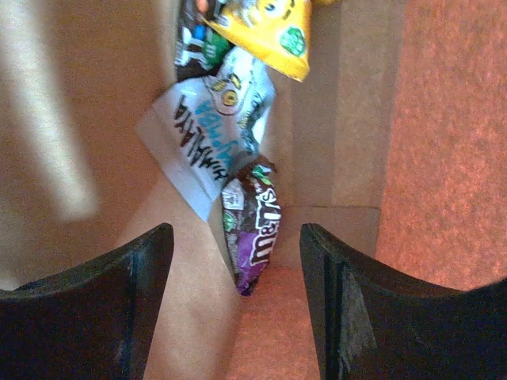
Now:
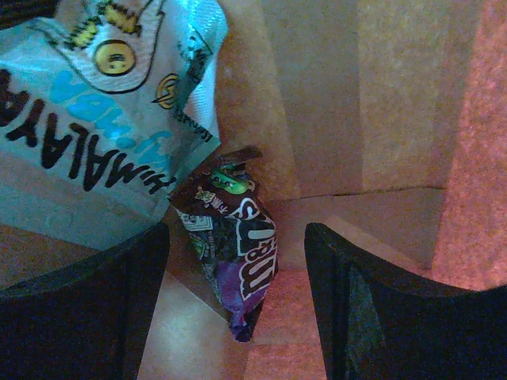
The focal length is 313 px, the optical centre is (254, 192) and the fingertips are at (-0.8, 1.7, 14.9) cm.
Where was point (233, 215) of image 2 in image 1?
[261, 196]
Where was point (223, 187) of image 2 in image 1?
[260, 178]
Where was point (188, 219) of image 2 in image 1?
[228, 201]
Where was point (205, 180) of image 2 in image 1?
[250, 171]
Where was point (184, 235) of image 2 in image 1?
[222, 211]
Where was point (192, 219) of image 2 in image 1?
[230, 201]
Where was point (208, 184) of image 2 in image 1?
[252, 174]
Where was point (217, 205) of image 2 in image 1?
[256, 186]
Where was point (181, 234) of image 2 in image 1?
[221, 211]
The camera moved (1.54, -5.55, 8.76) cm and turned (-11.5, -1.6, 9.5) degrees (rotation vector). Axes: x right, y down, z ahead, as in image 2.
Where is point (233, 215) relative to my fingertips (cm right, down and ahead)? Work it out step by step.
Match in image 1: (261, 196)
Lens distortion: small
Corrected for the turn = (261, 196) rotated by (11.5, 1.6, -9.5) degrees = (265, 131)
Shift in y = 131 − 215 = -84 px
Pixels from centre = 131 − 192 = -61 px
Depth = (focal length × move down − pixels from centre × move ahead) ÷ shift = (313 × (-5.55) − (-61) × 8.76) ÷ (-84) = (-1737.15 − (-534.36)) ÷ (-84) = -1202.79 ÷ (-84) = 14.3 cm
Right of the camera = (x − centre x) × depth ÷ focal length = (233 − 254) × 14.3 ÷ 313 = -1.0 cm
Down from the camera = (y − centre y) × depth ÷ focal length = (215 − 192) × 14.3 ÷ 313 = 1.1 cm
Offset = (right, down, depth) − fingertips = (-1.0, 1.1, 14.3) − (-0.8, 1.7, 14.9) = (-0.2, -0.6, -0.6) cm
Is that point where the fingertips would close? yes
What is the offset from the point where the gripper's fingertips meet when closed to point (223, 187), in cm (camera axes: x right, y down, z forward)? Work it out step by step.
Match in image 1: (260, 178)
Lens distortion: small
Corrected for the turn = (260, 178) rotated by (11.5, 1.6, -9.5) degrees = (261, 112)
Shift in y = 112 − 187 = -75 px
Pixels from centre = 112 − 192 = -80 px
Depth = (focal length × move down − pixels from centre × move ahead) ÷ shift = (313 × (-5.55) − (-80) × 8.76) ÷ (-75) = (-1737.15 − (-700.8)) ÷ (-75) = -1036.35 ÷ (-75) = 13.8 cm
Right of the camera = (x − centre x) × depth ÷ focal length = (223 − 254) × 13.8 ÷ 313 = -1.4 cm
Down from the camera = (y − centre y) × depth ÷ focal length = (187 − 192) × 13.8 ÷ 313 = -0.2 cm
Offset = (right, down, depth) − fingertips = (-1.4, -0.2, 13.8) − (-0.8, 1.7, 14.9) = (-0.6, -1.9, -1.1) cm
Is that point where the fingertips would close? no
